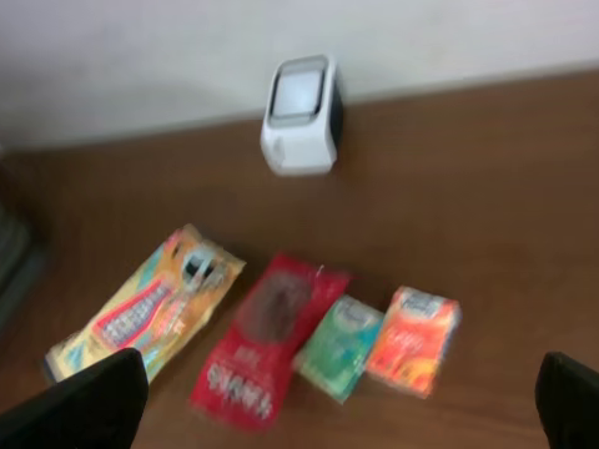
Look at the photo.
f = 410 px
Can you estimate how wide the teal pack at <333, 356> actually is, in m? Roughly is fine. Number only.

0.05

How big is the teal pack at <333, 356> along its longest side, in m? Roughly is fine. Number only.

0.08

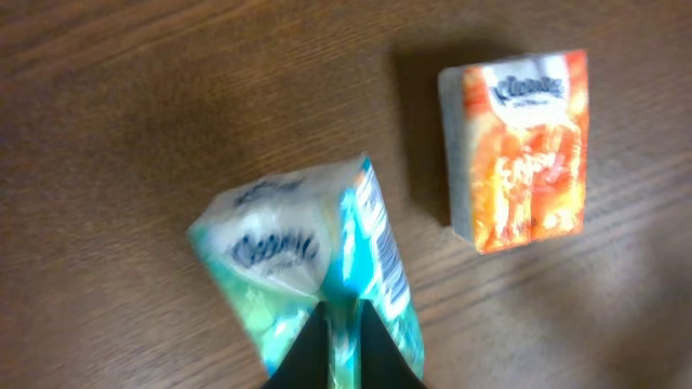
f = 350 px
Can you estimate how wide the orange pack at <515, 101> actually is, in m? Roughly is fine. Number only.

0.06

